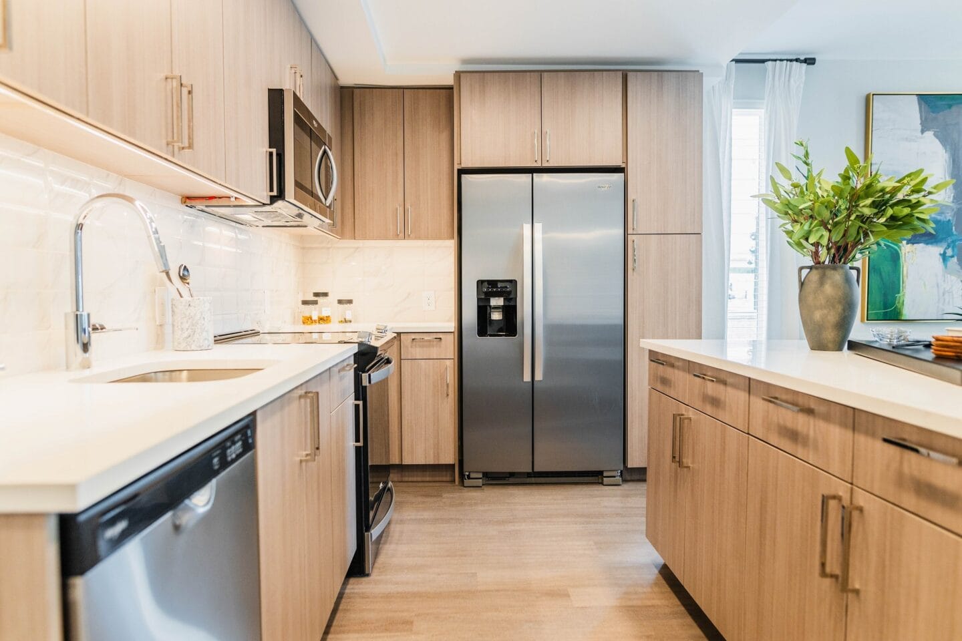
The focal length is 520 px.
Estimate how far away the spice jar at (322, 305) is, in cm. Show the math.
Opposite edges: (320, 291), (324, 324)
Actual size ≈ 22.3 cm
Size in pixels = √((324 − 320)² + (324 − 291)²) = 33 px
Depth = focal length × actual size / size in pixels = 520 × 22.3 / 33 = 351.4 cm
